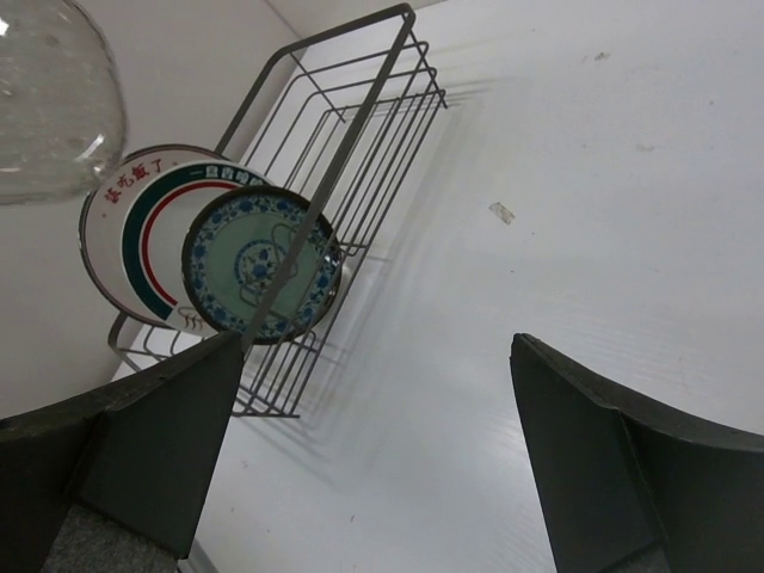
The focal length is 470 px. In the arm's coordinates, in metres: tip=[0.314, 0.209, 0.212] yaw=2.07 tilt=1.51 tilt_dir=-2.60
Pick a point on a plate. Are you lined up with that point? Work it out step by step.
Plate: pixel (160, 217)
Where the gripper would land if lowered straight down: (578, 469)
Gap right in the picture ~ -0.302 m
Gap up in the picture ~ 0.248 m
Picture right, in the arm's axes = (cos(yaw), sin(yaw)) = (cos(2.07), sin(2.07)) = (-0.479, 0.878)
Picture up, in the arm's axes = (-sin(yaw), cos(yaw)) = (-0.878, -0.479)
Move = gap right * picture right + gap up * picture up = -0.302 * (-0.479, 0.878) + 0.248 * (-0.878, -0.479) = (-0.073, -0.384) m
New position = tip + move = (0.314, 0.209) + (-0.073, -0.384) = (0.241, -0.175) m
Distance to move = sqrt((-0.073)**2 + (-0.384)**2) = 0.391 m
Lined up (within 0.02 m)? 0.391 >= 0.02, so no
